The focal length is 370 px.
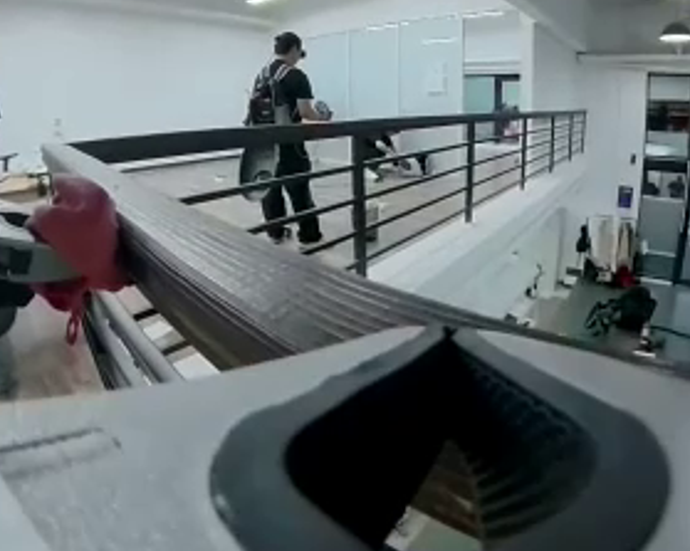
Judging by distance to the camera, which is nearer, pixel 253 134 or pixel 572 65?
pixel 253 134

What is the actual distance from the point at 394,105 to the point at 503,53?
247.9cm

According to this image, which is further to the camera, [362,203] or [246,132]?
[362,203]

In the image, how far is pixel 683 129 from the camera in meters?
4.63

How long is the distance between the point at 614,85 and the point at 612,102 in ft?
1.12

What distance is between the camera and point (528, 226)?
3236 mm

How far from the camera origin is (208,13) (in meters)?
5.52

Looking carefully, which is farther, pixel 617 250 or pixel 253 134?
pixel 617 250

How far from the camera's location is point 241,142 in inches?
52.23

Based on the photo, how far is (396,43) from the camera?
4720 mm

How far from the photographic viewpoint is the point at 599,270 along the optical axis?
21.008 ft

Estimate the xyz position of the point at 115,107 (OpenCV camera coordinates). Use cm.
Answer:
(-385.3, -238.5, 548.0)

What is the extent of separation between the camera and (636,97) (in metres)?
4.79

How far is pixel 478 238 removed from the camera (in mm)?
2530

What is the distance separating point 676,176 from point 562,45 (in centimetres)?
358.3

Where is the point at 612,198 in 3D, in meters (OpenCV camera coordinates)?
(5.073, -1.203, 5.885)

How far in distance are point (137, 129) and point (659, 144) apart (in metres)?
9.41

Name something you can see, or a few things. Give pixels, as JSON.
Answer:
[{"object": "handrail", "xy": [241, 282]}]
